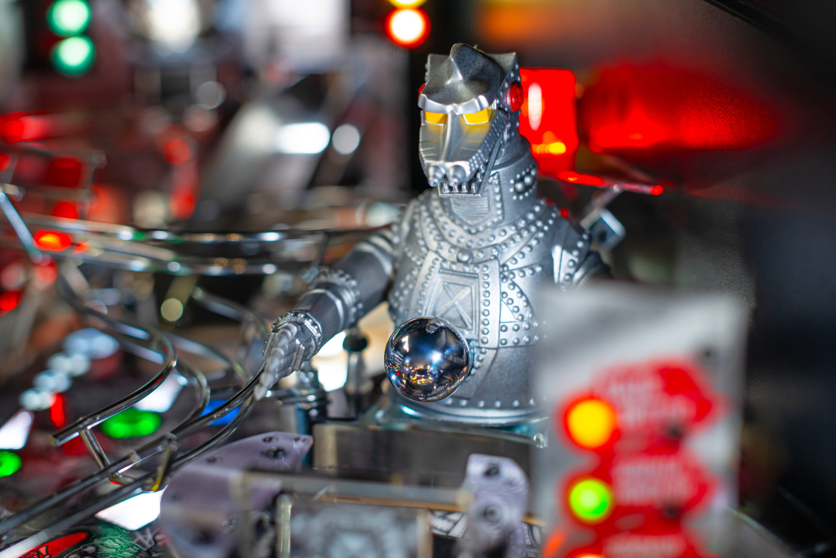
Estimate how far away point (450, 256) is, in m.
0.333
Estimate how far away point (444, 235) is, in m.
0.333
